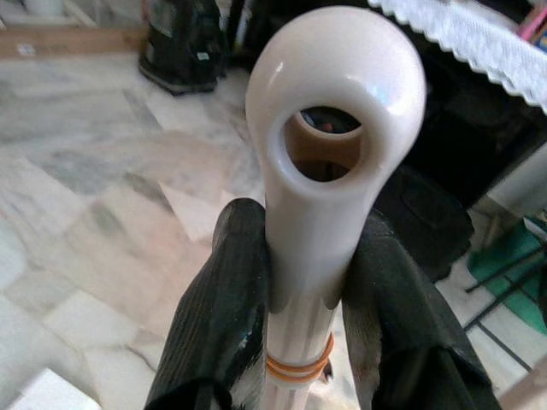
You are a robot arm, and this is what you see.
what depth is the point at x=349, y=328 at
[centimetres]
8.4 cm
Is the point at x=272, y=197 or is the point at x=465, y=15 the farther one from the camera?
The point at x=465, y=15
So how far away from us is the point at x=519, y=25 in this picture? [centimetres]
115.0 cm
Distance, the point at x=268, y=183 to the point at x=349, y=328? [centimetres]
4.4 cm
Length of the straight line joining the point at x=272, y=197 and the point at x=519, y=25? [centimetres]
148.7 cm
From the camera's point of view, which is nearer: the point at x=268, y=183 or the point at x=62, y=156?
The point at x=268, y=183
